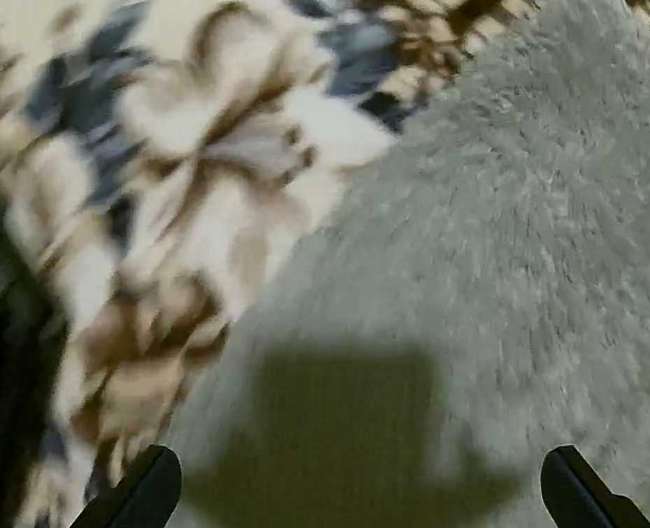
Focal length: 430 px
### How far back from the lens is the point at (357, 437)? In m, please. Answer in a sentence.
From the lens, the point at (357, 437) is about 0.19 m away.

### Find the depth of the fluffy grey towel at (538, 213). In m, please. Answer in a sentence.
In camera coordinates, the fluffy grey towel at (538, 213) has a depth of 0.20 m.

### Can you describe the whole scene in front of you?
A fluffy grey-green cloth lies over a fabric printed with cream and brown flowers and dark blue leaves. The two dark tips of my gripper show at the bottom, and a shadow falls on the plain cloth between them. Something dark is partly in view at the left edge.

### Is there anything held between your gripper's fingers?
No, nothing appears held

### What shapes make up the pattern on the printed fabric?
Large flowers and leaves

